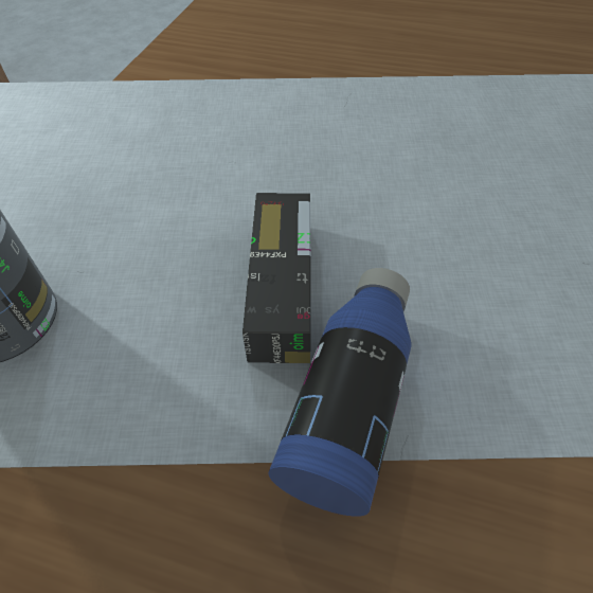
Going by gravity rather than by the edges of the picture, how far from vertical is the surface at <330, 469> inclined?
About 81°

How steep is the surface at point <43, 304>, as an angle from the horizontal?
About 90°

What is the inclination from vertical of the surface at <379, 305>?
About 66°

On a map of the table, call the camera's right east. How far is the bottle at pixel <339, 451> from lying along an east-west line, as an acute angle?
About 70°

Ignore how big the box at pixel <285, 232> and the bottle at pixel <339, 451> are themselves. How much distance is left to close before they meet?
About 0.005 meters

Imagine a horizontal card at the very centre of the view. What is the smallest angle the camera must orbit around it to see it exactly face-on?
About 38°

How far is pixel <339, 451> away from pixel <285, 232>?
About 0.148 meters

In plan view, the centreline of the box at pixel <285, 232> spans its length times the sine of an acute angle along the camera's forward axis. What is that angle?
About 89°

